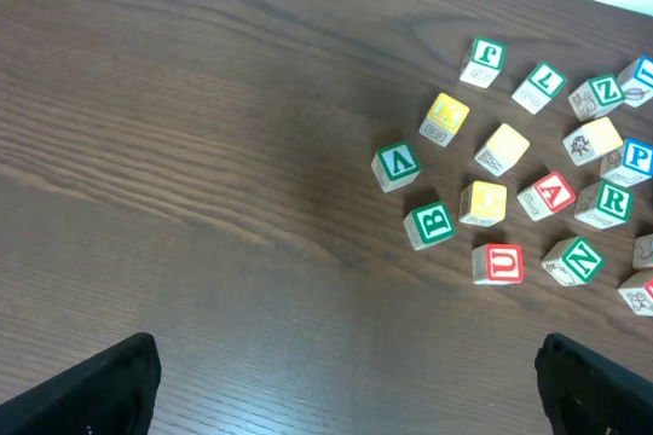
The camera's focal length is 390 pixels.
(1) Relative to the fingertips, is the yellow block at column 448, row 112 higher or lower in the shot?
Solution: In the shot, the yellow block at column 448, row 112 appears higher than the fingertips.
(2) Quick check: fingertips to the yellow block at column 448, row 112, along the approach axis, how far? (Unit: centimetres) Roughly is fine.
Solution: 28 cm from the fingertips.
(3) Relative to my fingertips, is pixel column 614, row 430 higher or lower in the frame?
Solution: In the frame, pixel column 614, row 430 appears lower than the fingertips.
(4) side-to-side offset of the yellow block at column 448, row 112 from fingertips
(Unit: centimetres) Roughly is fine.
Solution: 9 cm right, roughly.
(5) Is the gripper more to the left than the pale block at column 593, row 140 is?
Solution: Yes
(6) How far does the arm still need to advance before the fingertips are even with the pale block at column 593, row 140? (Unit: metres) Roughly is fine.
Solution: Roughly 0.28 m.
